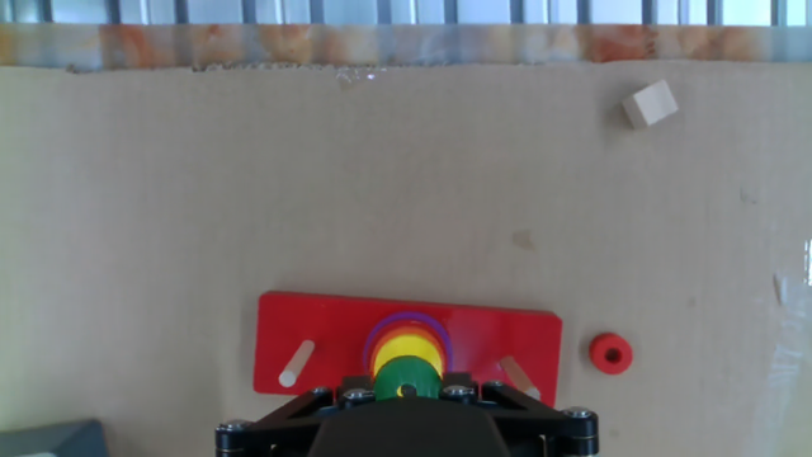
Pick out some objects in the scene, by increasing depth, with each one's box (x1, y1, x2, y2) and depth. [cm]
- purple ring: [363, 311, 453, 372], 33.5 cm
- red peg board: [254, 292, 562, 406], 33.7 cm
- small red ring: [589, 333, 633, 374], 35.2 cm

